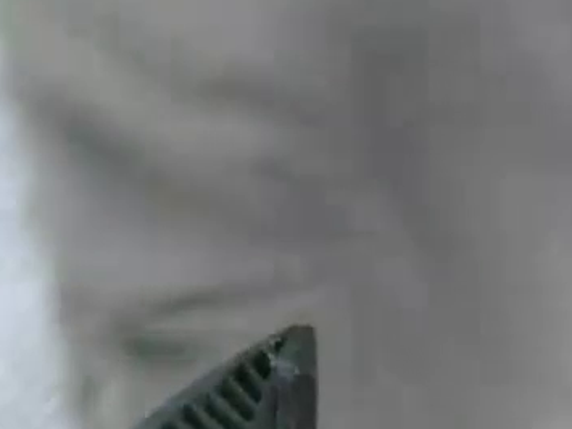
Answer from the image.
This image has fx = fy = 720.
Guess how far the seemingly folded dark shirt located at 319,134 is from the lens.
about 0.191m
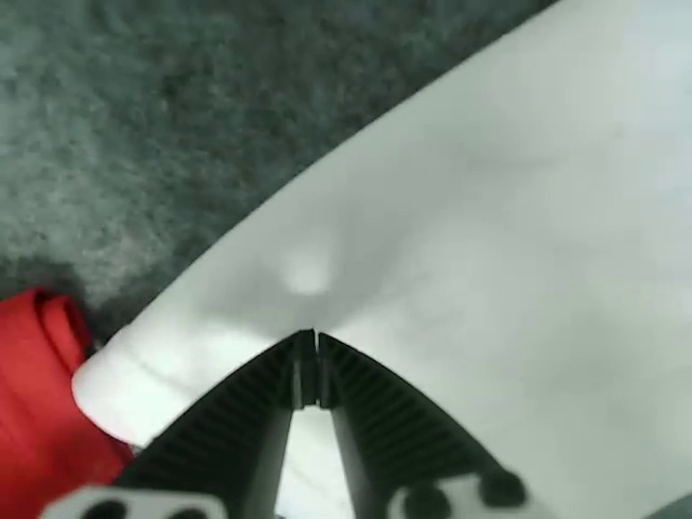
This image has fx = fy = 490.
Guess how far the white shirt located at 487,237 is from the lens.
about 0.123m
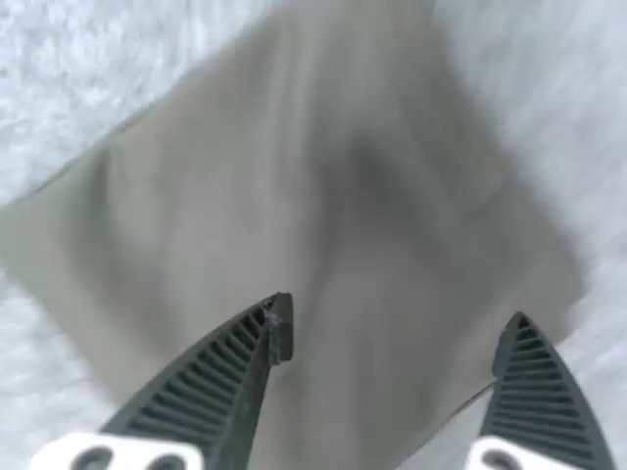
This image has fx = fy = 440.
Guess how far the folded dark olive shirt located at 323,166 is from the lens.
about 0.169m
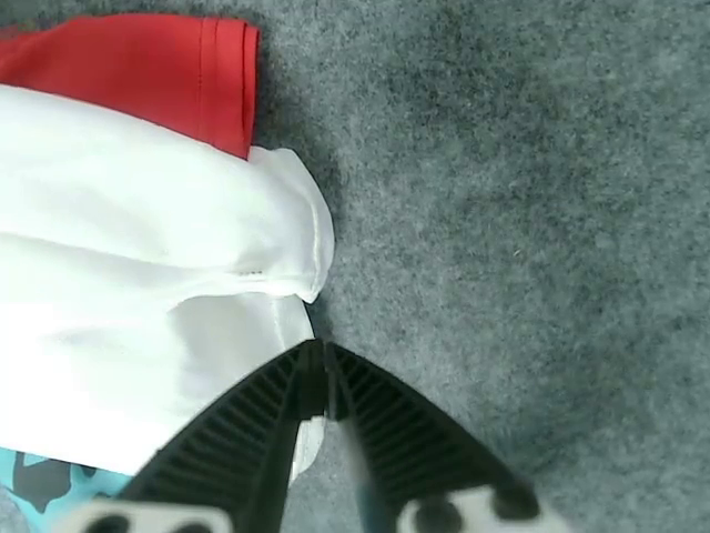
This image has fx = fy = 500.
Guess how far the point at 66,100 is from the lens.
about 0.154m
